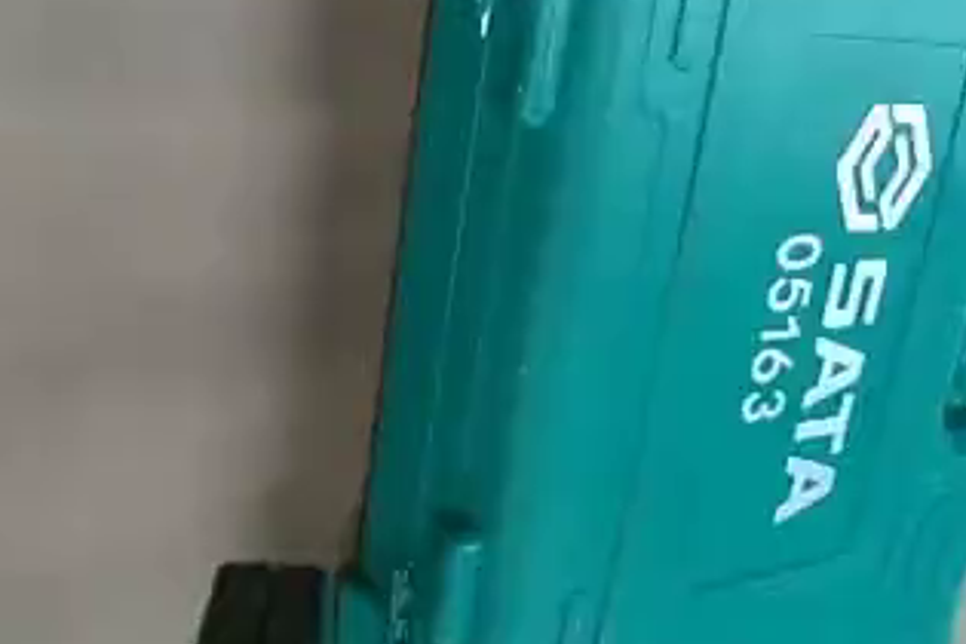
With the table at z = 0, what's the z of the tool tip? approximately 169 millimeters
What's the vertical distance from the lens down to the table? approximately 283 millimeters
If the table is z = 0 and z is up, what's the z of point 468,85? approximately 30 millimeters
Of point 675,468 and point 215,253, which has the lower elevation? point 215,253
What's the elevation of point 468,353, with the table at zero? approximately 45 millimeters
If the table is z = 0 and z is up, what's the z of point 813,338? approximately 81 millimeters
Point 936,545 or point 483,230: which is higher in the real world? point 936,545
